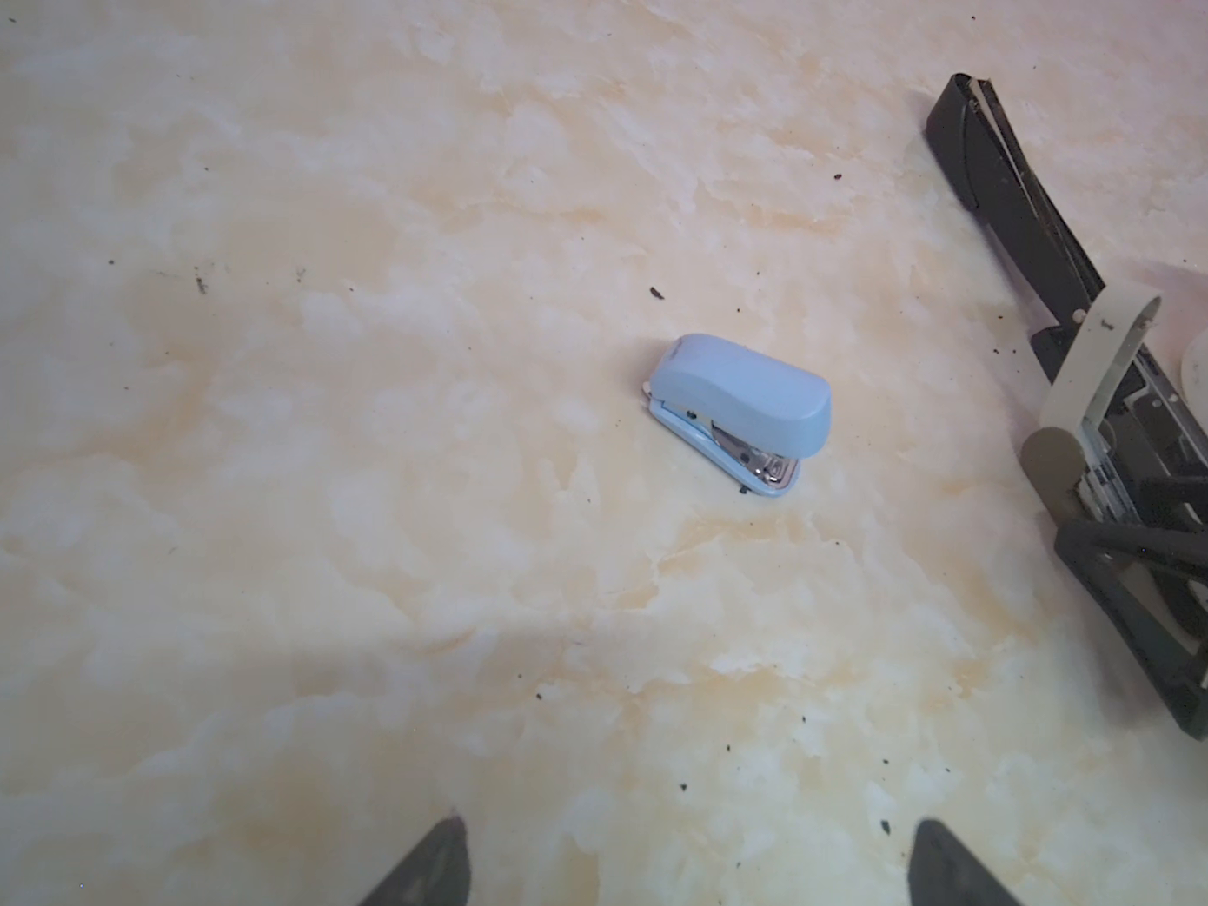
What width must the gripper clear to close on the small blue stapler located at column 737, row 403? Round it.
approx. 4 cm
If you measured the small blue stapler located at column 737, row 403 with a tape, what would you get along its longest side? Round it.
approx. 6 cm
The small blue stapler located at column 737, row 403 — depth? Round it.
approx. 19 cm
